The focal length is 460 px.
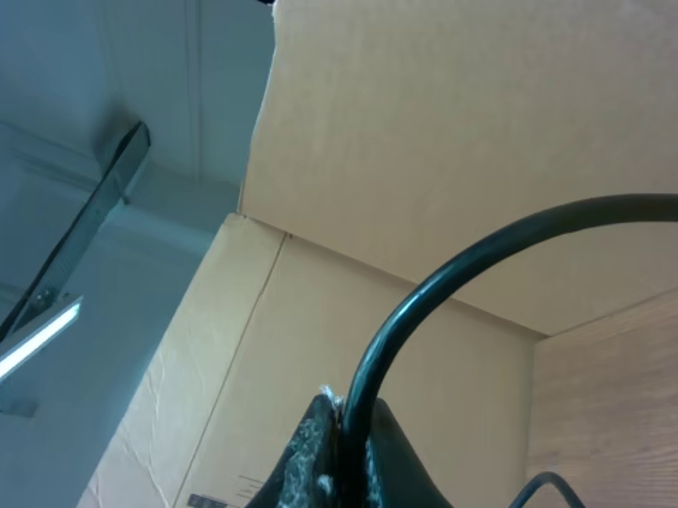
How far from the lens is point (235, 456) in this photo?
0.901 meters

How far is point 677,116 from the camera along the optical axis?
1.584 ft

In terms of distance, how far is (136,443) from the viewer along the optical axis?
2.864 feet

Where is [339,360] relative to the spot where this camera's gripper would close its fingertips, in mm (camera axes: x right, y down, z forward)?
(-2, 202, 925)

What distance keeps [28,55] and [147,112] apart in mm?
870

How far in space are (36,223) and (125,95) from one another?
1.319 metres

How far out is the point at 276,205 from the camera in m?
0.917

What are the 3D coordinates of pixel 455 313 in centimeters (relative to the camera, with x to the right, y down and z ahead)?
(28.6, 14.7, 111.2)

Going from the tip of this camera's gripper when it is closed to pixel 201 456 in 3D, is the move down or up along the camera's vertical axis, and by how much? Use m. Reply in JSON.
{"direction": "down", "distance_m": 0.354}

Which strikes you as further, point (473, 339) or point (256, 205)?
point (473, 339)

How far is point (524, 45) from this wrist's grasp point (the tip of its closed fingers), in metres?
0.485

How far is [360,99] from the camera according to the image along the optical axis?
59.4 cm

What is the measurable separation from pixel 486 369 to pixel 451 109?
0.705 meters

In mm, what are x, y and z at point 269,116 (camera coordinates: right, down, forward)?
(-103, -205, 685)

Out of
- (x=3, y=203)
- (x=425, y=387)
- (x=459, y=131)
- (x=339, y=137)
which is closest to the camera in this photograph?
(x=459, y=131)

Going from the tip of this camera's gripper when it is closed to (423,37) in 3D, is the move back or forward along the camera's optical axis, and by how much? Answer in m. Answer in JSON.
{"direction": "forward", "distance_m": 0.394}

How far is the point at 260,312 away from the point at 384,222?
0.379 meters

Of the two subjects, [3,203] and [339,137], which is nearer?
[339,137]

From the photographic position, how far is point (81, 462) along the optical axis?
347.3 centimetres

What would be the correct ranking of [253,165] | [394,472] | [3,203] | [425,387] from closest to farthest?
[394,472]
[253,165]
[425,387]
[3,203]

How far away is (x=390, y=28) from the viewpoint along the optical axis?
49.3 centimetres

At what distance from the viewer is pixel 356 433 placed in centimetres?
8.1

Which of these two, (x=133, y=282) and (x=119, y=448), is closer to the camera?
(x=119, y=448)

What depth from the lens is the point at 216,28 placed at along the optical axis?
2980 mm

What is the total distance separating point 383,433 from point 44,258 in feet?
14.560

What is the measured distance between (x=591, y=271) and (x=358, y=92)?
1.700 feet

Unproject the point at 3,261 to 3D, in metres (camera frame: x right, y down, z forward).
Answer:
(-2.665, 0.061, 3.739)
